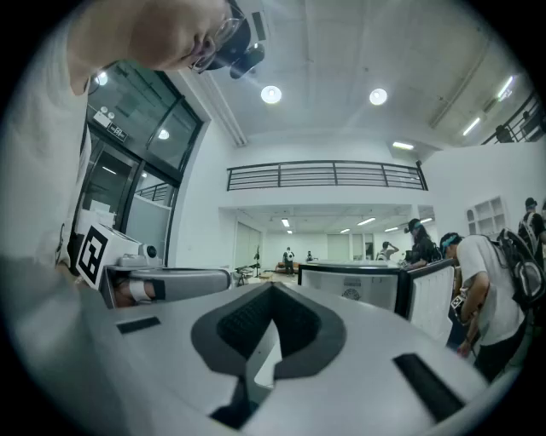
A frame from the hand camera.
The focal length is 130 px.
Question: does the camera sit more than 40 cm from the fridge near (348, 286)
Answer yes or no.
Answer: yes

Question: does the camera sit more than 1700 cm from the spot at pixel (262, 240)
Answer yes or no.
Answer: no

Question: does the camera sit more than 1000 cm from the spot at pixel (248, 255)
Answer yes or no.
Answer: no

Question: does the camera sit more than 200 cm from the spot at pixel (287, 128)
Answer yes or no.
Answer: yes

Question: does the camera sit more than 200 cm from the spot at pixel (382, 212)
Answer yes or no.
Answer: yes

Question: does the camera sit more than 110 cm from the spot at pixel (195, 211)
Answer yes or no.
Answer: yes

